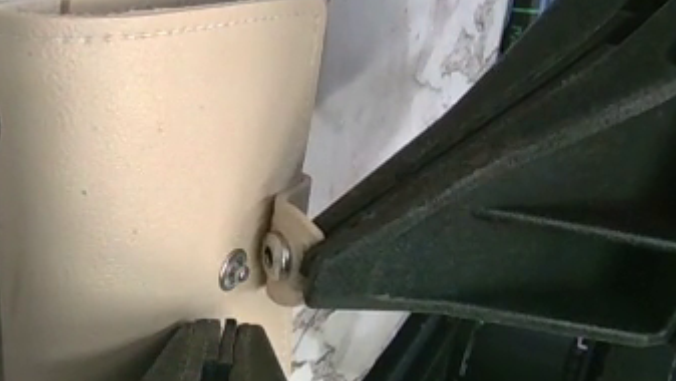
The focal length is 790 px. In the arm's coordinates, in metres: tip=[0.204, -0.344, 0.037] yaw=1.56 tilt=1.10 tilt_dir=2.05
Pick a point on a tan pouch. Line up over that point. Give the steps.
Tan pouch: at (151, 113)
Going straight down, the gripper lands at: (112, 307)
Offset right in the picture ~ -0.015 m, after correcting for the viewing angle (in raw pixels, the point is right of the landing spot)
Offset up in the picture ~ 0.048 m
Picture right, in the arm's axes = (cos(yaw), sin(yaw)) = (cos(1.56), sin(1.56)) = (0.011, 1.000)
Picture up, in the arm's axes = (-sin(yaw), cos(yaw)) = (-1.000, 0.011)
Move = offset right * picture right + offset up * picture up = -0.015 * (0.011, 1.000) + 0.048 * (-1.000, 0.011) = (-0.048, -0.014) m
New position = tip + move = (0.204, -0.344) + (-0.048, -0.014) = (0.156, -0.358) m
Length of the move = sqrt((-0.048)**2 + (-0.014)**2) = 0.050 m
Lined up before the move (within 0.02 m)? 0.050 >= 0.02, so no
